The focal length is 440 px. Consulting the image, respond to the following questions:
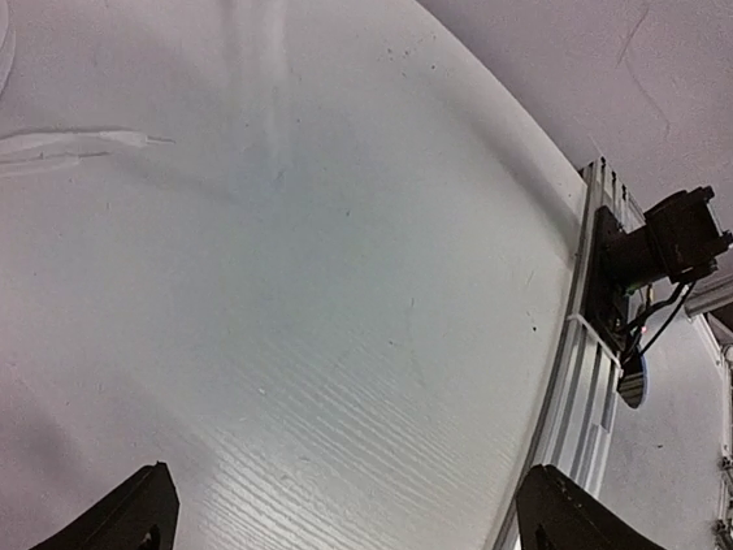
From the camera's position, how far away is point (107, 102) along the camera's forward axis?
0.739ft

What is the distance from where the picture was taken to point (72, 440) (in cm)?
15.9

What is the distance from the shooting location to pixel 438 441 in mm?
268

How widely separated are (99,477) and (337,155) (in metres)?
0.254

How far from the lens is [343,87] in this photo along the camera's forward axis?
13.57 inches

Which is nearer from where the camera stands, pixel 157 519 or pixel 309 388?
pixel 157 519

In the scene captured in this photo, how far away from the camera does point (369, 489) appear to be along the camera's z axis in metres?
0.231

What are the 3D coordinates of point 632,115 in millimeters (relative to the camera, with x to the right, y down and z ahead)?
(364, -215, 503)

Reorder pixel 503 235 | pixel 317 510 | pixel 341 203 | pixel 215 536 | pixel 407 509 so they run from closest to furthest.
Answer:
pixel 215 536
pixel 317 510
pixel 407 509
pixel 341 203
pixel 503 235

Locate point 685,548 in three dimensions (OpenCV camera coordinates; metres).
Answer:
(0.425, 0.362, 0.404)

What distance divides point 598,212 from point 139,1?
543 millimetres

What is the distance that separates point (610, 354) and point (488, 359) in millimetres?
186

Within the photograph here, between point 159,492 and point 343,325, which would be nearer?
point 159,492

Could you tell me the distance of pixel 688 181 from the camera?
0.517 meters

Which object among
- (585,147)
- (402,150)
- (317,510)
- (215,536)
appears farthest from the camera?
(585,147)

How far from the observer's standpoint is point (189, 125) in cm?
25.2

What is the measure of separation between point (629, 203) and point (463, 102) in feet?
1.095

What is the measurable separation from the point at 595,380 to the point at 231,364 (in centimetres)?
33.7

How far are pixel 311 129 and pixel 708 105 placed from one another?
525 millimetres

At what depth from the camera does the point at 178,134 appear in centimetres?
24.6

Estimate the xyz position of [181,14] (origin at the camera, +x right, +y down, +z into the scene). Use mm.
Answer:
(-142, -201, 281)

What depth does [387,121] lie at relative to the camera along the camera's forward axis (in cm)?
35.9
